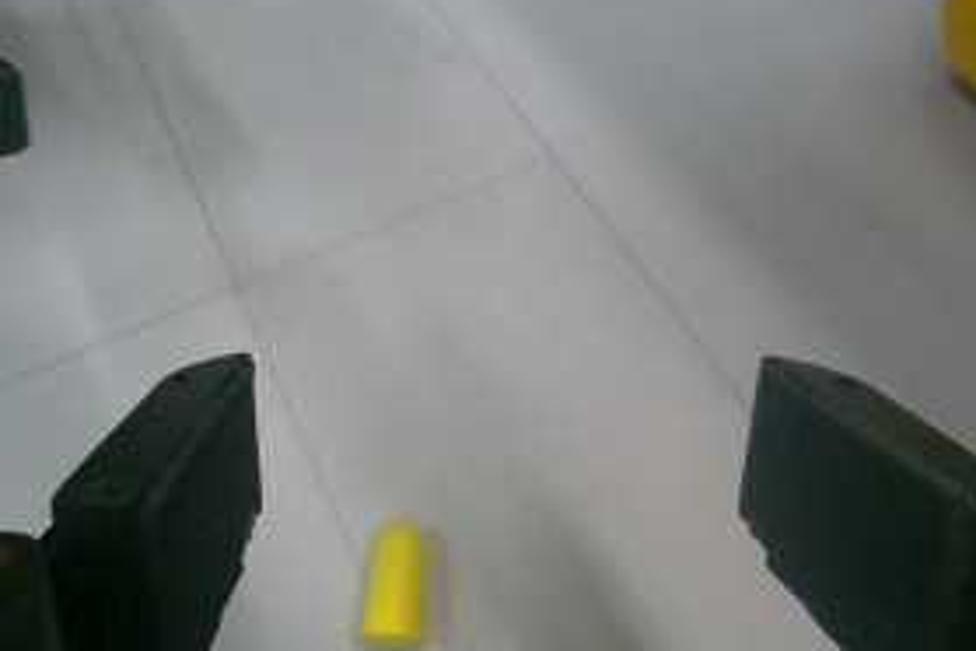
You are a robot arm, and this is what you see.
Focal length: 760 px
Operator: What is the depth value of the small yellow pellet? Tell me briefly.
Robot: 146 mm or so.
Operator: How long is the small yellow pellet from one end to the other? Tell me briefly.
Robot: Around 25 mm long.
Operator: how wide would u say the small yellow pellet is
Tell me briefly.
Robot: Looks like 12 mm.
